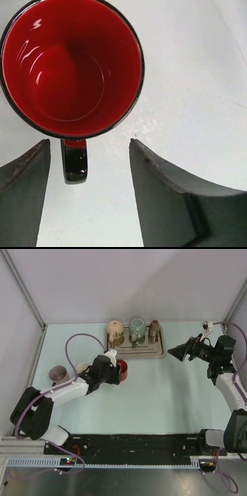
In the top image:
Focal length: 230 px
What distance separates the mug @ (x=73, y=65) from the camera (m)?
approximately 0.199 metres
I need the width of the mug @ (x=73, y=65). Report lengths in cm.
approximately 8.8 centimetres
